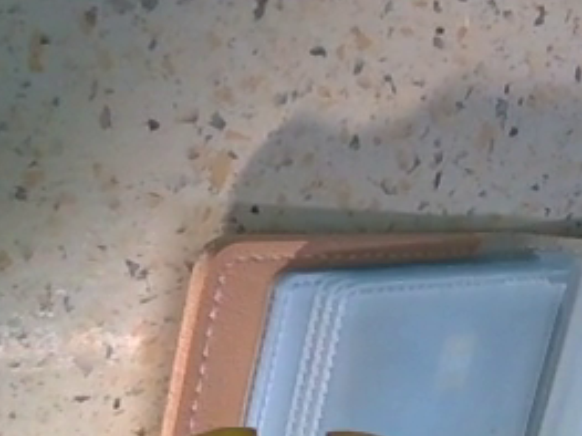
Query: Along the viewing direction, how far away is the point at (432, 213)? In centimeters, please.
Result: 15.4cm
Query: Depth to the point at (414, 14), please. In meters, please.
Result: 0.137m
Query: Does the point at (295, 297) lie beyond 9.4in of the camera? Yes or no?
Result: no
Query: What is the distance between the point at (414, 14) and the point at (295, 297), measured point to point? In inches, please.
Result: 1.9in
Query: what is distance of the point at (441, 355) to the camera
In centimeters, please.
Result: 14.7cm
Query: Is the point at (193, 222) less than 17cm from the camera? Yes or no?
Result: yes
